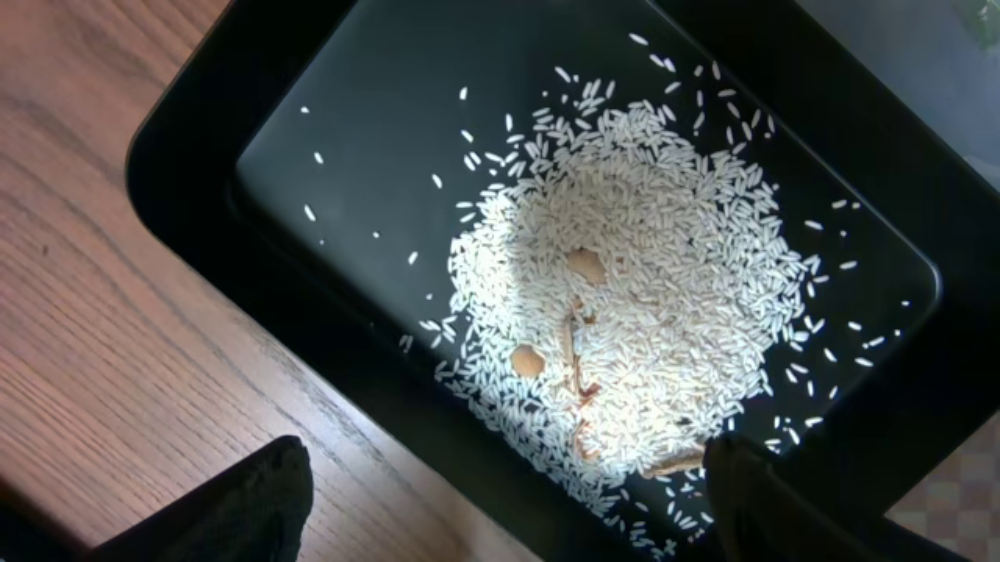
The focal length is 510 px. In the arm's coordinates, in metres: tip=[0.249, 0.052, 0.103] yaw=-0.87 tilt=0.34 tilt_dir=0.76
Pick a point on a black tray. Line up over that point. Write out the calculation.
Black tray: at (408, 52)
Going straight down, the gripper lands at: (507, 334)
Offset right in the picture ≈ -0.040 m
Offset up in the picture ≈ 0.109 m
Picture right, in the arm's axes = (cos(yaw), sin(yaw)) = (cos(-0.87), sin(-0.87)) = (0.645, -0.764)
Picture up, in the arm's axes = (-sin(yaw), cos(yaw)) = (0.764, 0.645)
Move = offset right × picture right + offset up × picture up = -0.040 × (0.645, -0.764) + 0.109 × (0.764, 0.645) = (0.057, 0.101) m
Goal = tip + move = (0.249, 0.052) + (0.057, 0.101) = (0.306, 0.153) m
Distance to move = √(0.057² + 0.101²) = 0.116 m
Lined up already (within 0.02 m)? 0.116 ≥ 0.02, so no
